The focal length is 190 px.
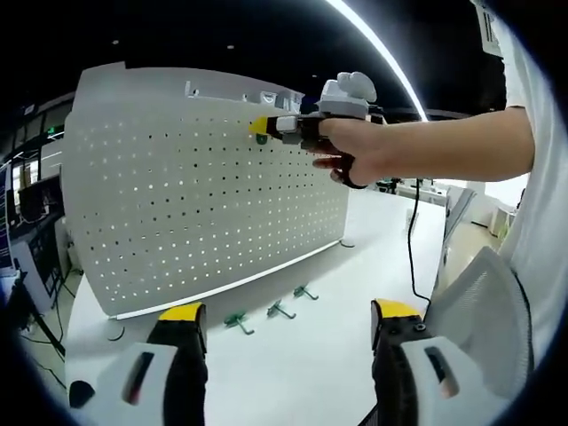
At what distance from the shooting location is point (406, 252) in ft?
1.791

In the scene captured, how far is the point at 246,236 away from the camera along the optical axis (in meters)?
0.374

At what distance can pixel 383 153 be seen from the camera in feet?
0.548

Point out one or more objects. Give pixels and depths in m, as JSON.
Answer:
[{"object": "pegboard", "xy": [177, 195], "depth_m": 0.264}, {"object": "table", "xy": [311, 355], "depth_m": 0.225}, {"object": "hook", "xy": [261, 138], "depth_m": 0.339}]

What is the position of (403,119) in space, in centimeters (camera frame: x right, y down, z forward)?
(326.5, -274.9, 400.1)

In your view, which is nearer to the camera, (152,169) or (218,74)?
(152,169)

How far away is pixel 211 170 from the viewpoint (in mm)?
292

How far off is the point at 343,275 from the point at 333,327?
6.93 inches

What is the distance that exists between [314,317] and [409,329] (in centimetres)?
27.4

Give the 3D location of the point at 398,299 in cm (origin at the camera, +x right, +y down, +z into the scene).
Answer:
(24.5, 18.2, 33.3)

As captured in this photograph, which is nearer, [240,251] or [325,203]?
[240,251]

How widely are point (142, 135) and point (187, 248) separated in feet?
0.673

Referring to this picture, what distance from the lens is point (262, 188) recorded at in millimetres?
371

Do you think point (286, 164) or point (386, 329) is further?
point (286, 164)

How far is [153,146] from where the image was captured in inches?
8.48

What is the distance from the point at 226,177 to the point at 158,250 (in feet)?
0.580

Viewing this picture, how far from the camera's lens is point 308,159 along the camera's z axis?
43.6 cm

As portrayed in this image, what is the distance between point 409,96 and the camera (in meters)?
2.457
